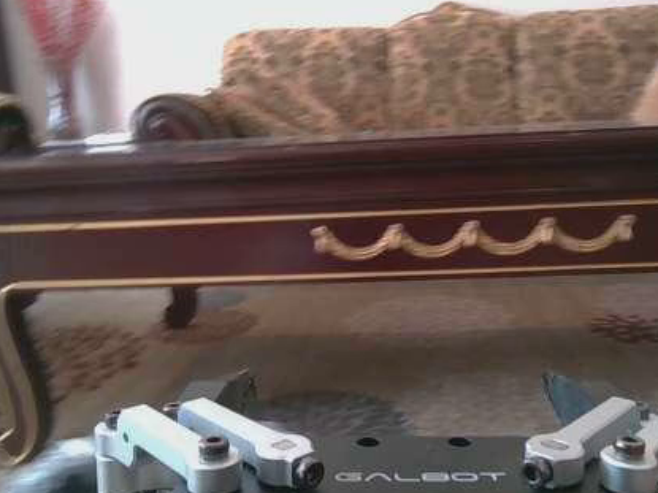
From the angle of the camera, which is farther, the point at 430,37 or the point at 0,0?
the point at 0,0

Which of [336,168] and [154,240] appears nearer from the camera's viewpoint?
[336,168]

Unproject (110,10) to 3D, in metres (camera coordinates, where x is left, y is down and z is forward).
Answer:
(1.069, -1.160, 3.088)

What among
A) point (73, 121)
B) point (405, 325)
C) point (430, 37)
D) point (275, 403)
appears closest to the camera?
point (275, 403)

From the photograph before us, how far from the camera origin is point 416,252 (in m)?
0.917

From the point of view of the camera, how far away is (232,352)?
155.3 cm

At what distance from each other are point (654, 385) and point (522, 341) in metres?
0.340

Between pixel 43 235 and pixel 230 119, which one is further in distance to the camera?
pixel 230 119

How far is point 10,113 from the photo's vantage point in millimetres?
1790

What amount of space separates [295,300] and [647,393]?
1086mm

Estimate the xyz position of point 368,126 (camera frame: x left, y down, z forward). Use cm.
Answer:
(-17.0, -51.3, 263.0)

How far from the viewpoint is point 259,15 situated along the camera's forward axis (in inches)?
117.38

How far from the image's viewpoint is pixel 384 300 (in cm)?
189.1

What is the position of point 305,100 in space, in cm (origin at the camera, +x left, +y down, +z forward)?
(8.6, -54.4, 231.9)

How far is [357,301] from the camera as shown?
6.206ft

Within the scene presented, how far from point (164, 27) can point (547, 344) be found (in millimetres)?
2465

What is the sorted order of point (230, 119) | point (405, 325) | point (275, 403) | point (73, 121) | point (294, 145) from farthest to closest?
point (73, 121), point (230, 119), point (405, 325), point (275, 403), point (294, 145)

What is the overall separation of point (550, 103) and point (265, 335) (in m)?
1.605

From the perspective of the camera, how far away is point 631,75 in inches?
95.92

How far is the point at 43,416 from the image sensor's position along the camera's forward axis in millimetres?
1087

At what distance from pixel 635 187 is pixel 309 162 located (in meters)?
0.461

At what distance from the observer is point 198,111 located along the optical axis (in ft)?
7.194

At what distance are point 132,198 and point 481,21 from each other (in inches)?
82.52
